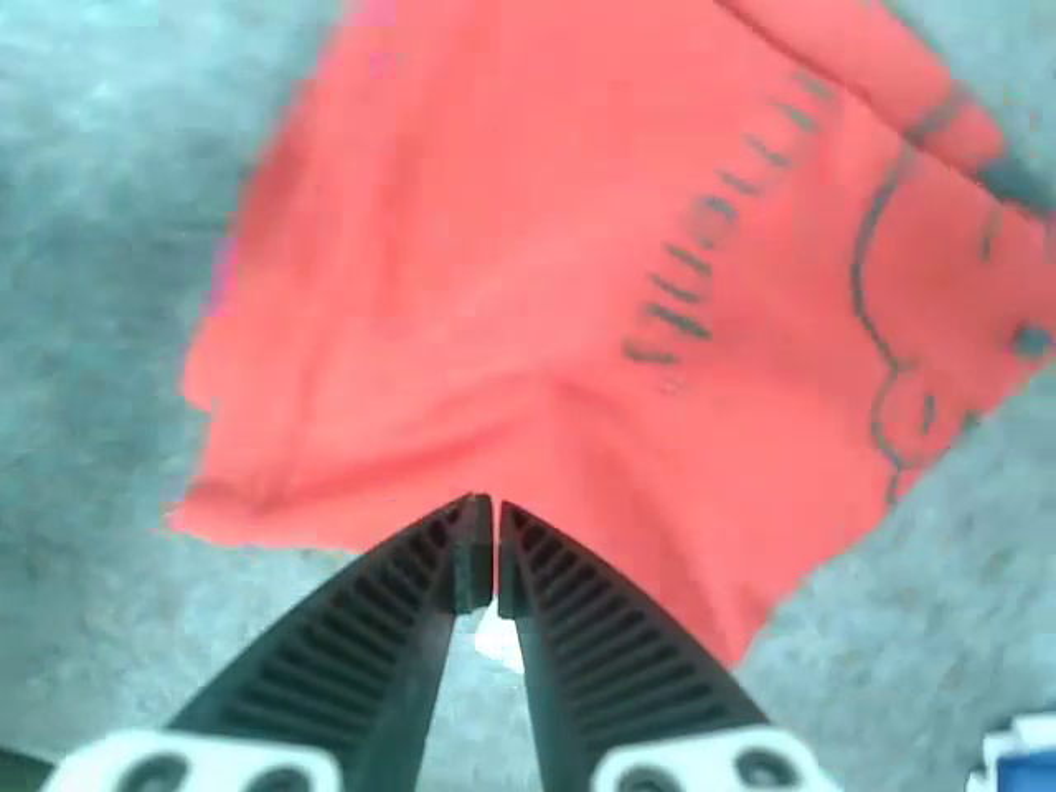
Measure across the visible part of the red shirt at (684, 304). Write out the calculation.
Physical size ≈ 19.9 cm
Edge pixels: (243, 199), (1017, 384)
Size in pixels = √((1017 - 243)² + (384 - 199)²) = 796 px
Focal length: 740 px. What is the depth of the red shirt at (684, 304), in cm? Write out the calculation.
Depth = focal length × physical size / size in pixels = 740 × 19.9 / 796 = 18.5 cm
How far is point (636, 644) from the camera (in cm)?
9.5
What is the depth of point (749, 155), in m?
0.172
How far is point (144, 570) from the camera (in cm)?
22.1
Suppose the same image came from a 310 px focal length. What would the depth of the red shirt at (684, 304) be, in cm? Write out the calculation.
Depth = focal length × physical size / size in pixels = 310 × 19.9 / 796 = 7.8 cm
